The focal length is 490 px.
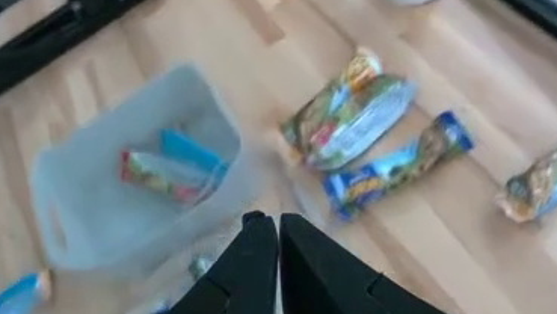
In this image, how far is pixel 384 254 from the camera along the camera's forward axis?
0.412 meters

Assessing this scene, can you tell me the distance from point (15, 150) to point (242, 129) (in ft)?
1.008

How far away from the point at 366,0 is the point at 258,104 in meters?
0.168

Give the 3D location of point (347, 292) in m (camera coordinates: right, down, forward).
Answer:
(0.010, 0.019, 0.072)

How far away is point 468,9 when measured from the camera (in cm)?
50.6

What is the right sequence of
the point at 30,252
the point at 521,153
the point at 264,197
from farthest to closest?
the point at 30,252, the point at 264,197, the point at 521,153

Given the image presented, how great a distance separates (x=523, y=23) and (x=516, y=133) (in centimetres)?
12.1

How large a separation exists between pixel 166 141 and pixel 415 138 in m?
0.241

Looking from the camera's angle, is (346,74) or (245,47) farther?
(245,47)

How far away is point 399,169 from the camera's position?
0.422 meters

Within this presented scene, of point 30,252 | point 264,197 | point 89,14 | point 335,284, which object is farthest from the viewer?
point 89,14

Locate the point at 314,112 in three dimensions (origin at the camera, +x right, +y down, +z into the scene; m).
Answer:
(0.033, -0.042, 0.469)

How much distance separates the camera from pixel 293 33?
559 mm

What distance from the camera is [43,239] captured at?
0.518m

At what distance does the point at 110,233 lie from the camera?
0.491 m

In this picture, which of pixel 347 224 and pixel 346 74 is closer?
pixel 347 224

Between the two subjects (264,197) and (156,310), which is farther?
(264,197)

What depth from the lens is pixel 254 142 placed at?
0.502 meters

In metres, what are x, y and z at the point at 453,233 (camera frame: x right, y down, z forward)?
(0.139, 0.061, 0.405)

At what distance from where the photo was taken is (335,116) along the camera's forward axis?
1.519 feet

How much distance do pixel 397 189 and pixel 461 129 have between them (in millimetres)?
73

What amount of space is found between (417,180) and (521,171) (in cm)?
8.1

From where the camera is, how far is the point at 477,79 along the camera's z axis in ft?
1.527
